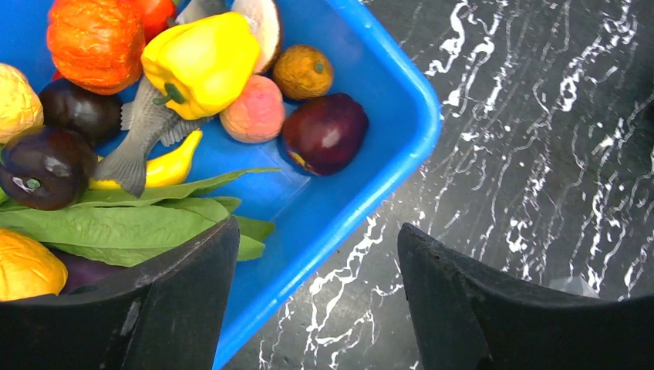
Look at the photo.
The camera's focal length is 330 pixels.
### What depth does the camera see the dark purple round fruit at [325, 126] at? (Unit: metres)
0.292 metres.

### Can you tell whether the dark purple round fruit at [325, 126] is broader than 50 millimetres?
Yes.

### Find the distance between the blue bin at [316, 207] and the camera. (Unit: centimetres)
30.0 centimetres.

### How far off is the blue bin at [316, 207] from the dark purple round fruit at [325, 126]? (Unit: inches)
2.8 inches.

